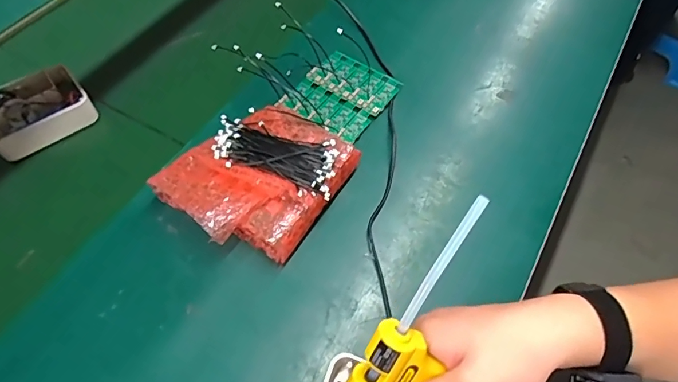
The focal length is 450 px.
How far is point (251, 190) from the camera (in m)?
0.499
